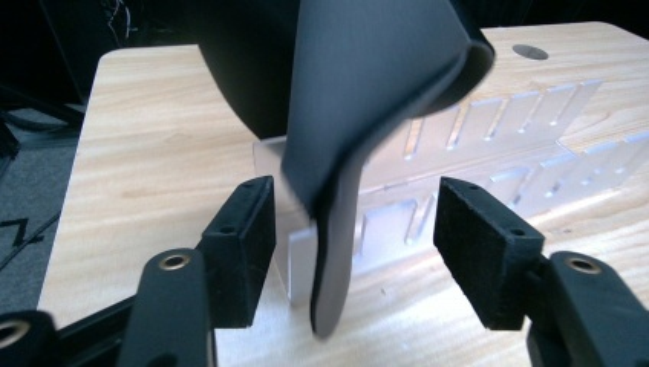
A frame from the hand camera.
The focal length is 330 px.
**Which is further into the scene, the point at (110, 292) or the point at (155, 283)?
Options: the point at (110, 292) | the point at (155, 283)**
the point at (110, 292)

**Has the point at (513, 265) got more than 31 mm of space between it and the camera?
Options: No | Yes**
Yes

**From the camera, how far is the point at (524, 282)?
Options: 77 mm | 38 mm | 27 mm | 54 mm**
77 mm

**Could you work out the distance between the point at (155, 283) and the point at (110, 292)?
Options: 656 mm | 1173 mm | 367 mm | 205 mm**
205 mm

**Depth estimate for the point at (215, 269), please.
Options: 24 mm | 137 mm | 43 mm | 77 mm**
77 mm

**What depth does the camera see the point at (236, 294) at?
Options: 37 mm | 116 mm | 54 mm | 79 mm**
79 mm

